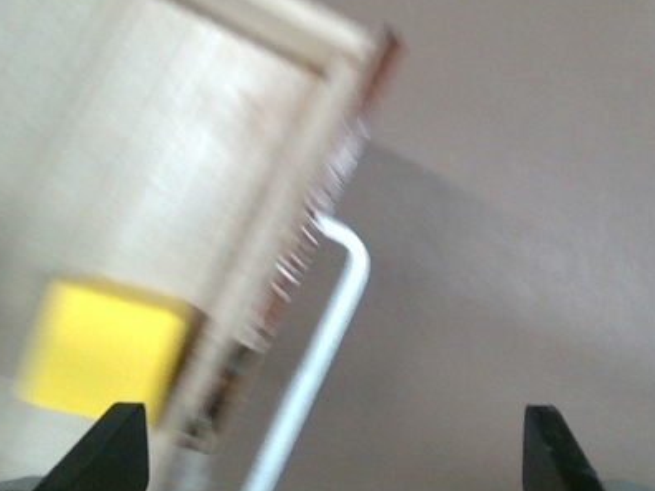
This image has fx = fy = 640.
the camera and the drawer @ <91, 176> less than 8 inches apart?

Nope.

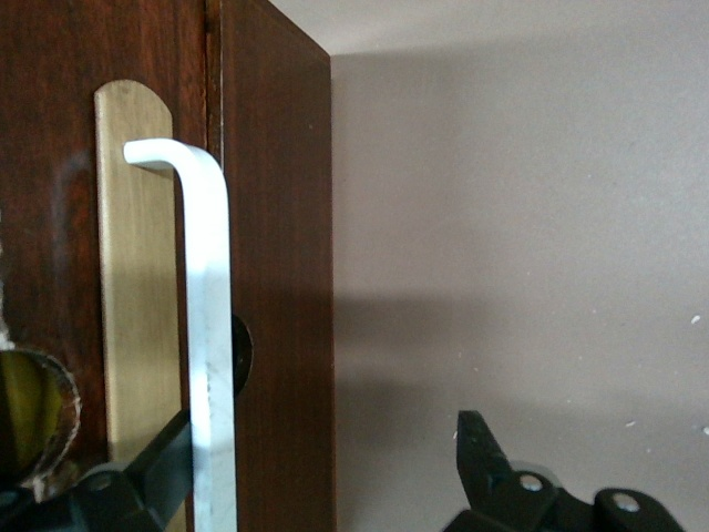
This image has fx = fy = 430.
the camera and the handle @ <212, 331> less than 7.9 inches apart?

Yep.

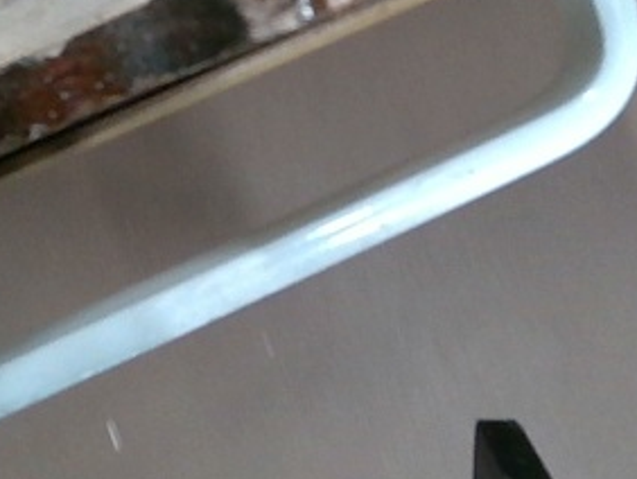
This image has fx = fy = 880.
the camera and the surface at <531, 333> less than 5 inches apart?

Nope.

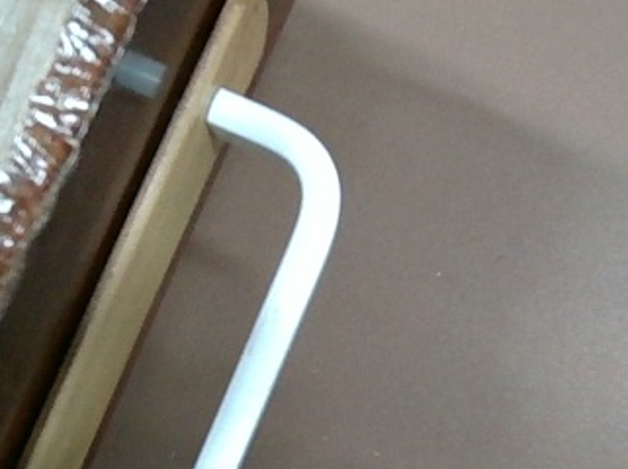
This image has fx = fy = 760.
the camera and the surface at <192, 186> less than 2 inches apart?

Nope.

